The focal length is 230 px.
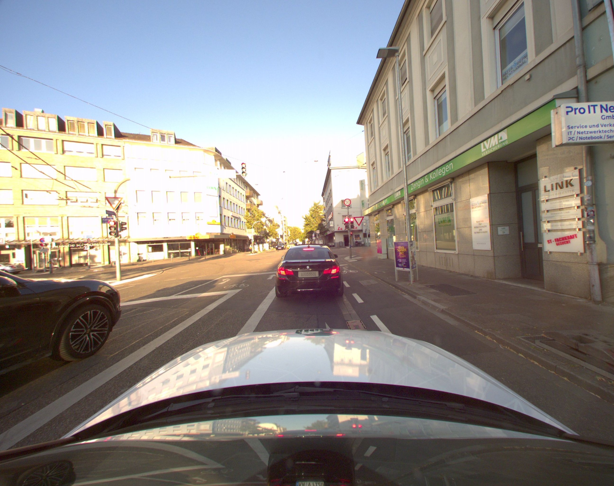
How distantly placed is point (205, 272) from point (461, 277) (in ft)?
41.9

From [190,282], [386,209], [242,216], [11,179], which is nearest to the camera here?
[190,282]

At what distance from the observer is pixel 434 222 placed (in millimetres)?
9303

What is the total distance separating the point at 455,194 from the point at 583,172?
373 centimetres

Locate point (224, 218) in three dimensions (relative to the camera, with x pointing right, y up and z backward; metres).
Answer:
(-15.12, 3.99, -40.15)

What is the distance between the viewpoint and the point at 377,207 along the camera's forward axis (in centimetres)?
1526

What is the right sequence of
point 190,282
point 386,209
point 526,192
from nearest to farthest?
1. point 526,192
2. point 190,282
3. point 386,209

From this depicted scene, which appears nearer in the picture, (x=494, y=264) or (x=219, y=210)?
(x=494, y=264)

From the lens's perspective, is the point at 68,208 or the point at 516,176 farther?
the point at 68,208

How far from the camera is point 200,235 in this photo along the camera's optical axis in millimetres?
33132

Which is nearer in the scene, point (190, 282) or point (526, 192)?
point (526, 192)

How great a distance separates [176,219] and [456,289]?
36.5 m

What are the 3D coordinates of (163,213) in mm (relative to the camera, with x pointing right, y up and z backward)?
(-21152, 3977, -32795)

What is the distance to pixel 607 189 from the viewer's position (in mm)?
3895

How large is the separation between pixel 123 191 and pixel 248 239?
906 inches

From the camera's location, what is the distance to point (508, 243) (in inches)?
252

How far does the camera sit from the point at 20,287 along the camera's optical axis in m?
2.52

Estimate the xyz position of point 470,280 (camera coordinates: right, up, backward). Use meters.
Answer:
(4.55, -1.10, -6.57)

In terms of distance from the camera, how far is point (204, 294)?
23.8 ft

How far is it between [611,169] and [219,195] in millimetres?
40243

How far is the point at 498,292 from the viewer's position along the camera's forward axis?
5085 millimetres

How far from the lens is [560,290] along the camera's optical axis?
4698 mm

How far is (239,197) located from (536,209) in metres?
49.4
